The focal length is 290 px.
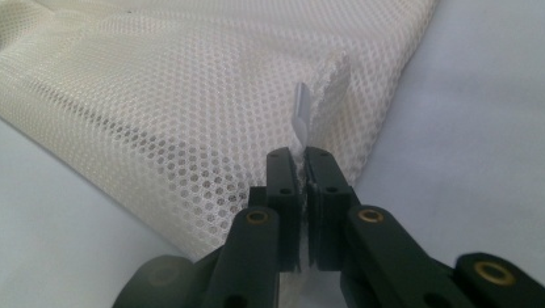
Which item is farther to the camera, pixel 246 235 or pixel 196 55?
pixel 196 55

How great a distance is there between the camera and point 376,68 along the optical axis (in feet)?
0.543

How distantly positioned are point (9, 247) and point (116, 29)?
18.9 cm

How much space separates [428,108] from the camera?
0.152 m

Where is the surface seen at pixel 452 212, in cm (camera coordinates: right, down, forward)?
(7.9, 2.6, 12.5)

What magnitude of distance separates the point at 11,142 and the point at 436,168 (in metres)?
0.312

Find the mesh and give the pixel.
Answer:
[192,115]

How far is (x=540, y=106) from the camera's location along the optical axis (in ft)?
0.435

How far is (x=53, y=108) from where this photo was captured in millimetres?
215

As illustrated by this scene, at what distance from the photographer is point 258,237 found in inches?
2.49

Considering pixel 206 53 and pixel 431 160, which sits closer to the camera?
pixel 431 160

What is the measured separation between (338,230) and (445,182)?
0.084 m

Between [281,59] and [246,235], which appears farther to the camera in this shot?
[281,59]

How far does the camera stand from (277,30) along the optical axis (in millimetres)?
201

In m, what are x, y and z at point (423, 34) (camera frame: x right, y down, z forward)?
(0.094, -0.074, 0.176)

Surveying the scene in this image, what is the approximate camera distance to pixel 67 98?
212 mm

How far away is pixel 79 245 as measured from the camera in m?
0.167

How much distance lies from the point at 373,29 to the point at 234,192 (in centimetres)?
14.4

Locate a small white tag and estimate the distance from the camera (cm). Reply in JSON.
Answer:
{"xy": [301, 115], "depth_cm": 11.7}
